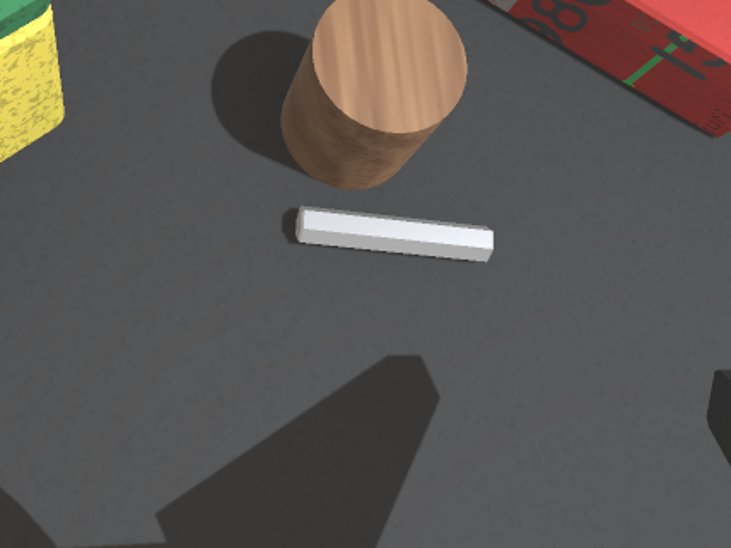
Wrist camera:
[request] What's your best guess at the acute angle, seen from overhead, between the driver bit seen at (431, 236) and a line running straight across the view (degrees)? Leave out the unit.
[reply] 2
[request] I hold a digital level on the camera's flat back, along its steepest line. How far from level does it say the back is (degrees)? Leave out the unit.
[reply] 20
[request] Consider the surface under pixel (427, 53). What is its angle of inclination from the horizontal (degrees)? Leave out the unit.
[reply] 0
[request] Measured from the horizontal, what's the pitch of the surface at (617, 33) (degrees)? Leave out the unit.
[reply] 90
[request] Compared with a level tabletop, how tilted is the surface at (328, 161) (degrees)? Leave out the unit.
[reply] 90
